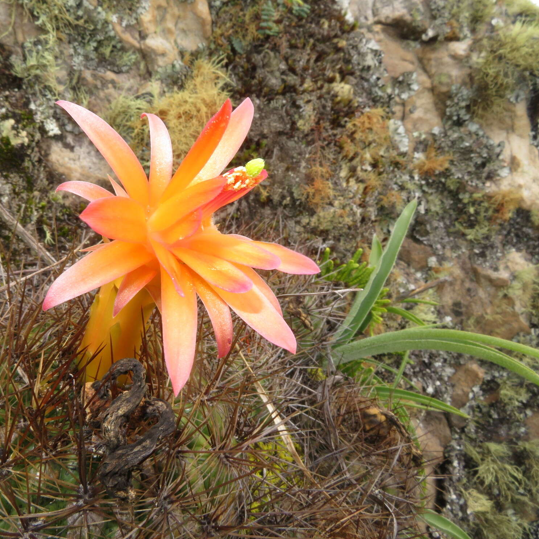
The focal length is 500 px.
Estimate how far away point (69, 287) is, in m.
0.115
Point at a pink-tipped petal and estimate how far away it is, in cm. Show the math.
Location: (178, 331)
Edge pixels: (178, 393), (183, 274)
Apparent span = sqrt((183 - 178)^2 + (393 - 274)^2) = 119 px
Actual span: about 2.8 cm
Distance from the camera = focal length * actual span / apparent span = 500 * 2.8 / 119 = 11.8 cm
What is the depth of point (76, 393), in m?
0.134
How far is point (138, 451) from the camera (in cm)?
12.1
